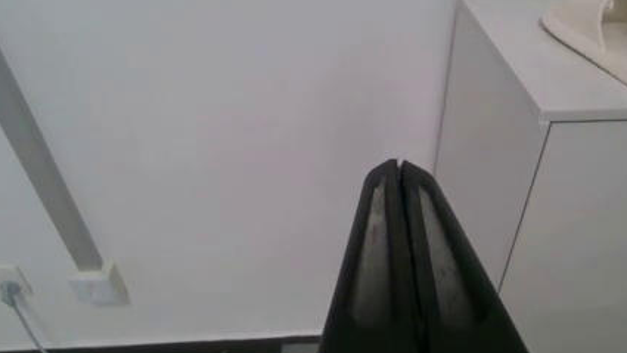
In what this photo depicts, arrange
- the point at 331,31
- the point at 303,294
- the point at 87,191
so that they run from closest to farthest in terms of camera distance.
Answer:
the point at 331,31 < the point at 87,191 < the point at 303,294

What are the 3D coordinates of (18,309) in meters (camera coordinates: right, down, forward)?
(-0.462, 0.209, 0.778)

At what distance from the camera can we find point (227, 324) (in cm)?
83.8

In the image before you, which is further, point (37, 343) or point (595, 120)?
point (37, 343)

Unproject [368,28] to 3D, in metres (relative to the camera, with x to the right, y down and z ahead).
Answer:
(0.061, -0.166, 0.542)

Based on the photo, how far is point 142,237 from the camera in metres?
0.71

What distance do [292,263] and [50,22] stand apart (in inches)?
17.46

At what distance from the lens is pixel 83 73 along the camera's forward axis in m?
0.56

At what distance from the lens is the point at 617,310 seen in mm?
458

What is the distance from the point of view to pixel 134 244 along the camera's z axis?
718mm

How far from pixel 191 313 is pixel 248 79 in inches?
17.47

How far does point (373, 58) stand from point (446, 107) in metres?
0.11

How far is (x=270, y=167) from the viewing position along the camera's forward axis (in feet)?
2.12

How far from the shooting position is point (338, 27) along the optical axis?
1.773 feet

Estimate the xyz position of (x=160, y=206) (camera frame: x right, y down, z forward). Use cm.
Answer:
(-21.1, 4.2, 67.9)

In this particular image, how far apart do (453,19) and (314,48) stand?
16.0 cm

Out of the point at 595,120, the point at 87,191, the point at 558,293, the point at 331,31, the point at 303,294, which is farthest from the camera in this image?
the point at 303,294

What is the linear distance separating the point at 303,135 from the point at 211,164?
12.7 centimetres

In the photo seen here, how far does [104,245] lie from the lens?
71.8cm

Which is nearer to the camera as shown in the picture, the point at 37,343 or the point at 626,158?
the point at 626,158

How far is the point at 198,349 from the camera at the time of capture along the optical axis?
86.2 centimetres

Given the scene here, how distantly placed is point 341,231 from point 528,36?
0.39 metres

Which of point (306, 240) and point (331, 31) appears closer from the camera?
point (331, 31)
